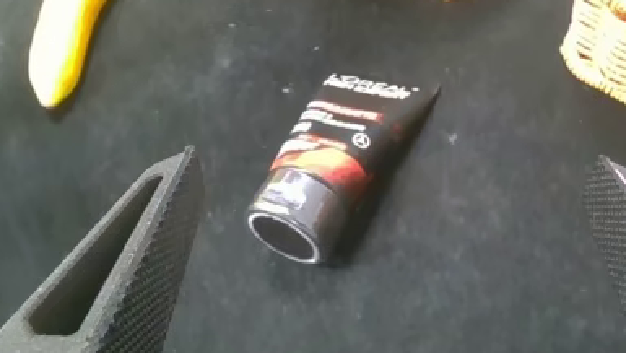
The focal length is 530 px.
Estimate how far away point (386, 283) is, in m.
0.28
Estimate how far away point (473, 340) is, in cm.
25.2
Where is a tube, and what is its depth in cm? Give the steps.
Pixel: (360, 119)
Edge pixels: (294, 127), (371, 179)
Size in the image = √((371 − 294)² + (179 − 127)²) = 93 px
Actual size ≈ 5.2 cm
Distance from the camera = focal length × actual size ÷ size in the image = 530 × 5.2 ÷ 93 = 29.6 cm
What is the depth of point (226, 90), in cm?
36.4
